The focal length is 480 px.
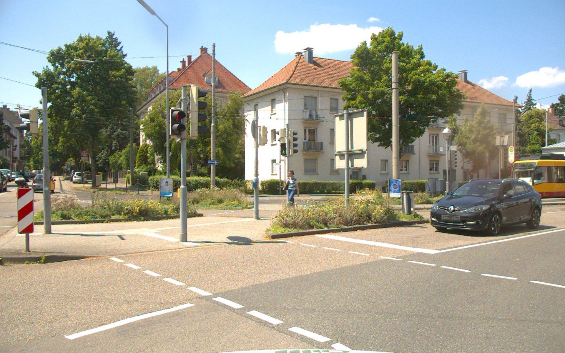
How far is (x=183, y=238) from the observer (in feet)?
34.3

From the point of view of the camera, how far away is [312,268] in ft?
25.5

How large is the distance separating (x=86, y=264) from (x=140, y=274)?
1248 millimetres

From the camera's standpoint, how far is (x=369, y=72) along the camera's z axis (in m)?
36.1

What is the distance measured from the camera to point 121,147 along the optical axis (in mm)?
71471

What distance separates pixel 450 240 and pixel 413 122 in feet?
90.0

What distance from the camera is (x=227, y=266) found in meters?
7.82

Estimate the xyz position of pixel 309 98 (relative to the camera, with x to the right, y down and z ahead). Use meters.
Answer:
(2.19, -7.04, 46.44)

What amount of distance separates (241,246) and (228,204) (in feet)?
39.2

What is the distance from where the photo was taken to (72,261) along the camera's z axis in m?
8.26

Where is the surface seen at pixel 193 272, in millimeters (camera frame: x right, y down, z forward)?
(-1419, 1432, 7186)

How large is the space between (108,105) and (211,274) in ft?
125

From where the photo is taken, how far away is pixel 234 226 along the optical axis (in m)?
13.6

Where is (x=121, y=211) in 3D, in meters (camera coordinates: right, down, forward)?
(-5.15, 1.14, 14.81)

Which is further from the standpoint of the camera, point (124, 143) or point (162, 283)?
point (124, 143)

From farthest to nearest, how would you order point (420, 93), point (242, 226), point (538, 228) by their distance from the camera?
1. point (420, 93)
2. point (538, 228)
3. point (242, 226)

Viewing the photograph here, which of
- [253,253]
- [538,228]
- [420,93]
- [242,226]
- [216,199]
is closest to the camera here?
[253,253]

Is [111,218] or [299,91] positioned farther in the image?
[299,91]

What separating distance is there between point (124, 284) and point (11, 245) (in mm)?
4717

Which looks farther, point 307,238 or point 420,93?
point 420,93

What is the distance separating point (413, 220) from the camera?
15.4m

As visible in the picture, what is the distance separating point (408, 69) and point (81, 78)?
29.3 m

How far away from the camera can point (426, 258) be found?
884 cm
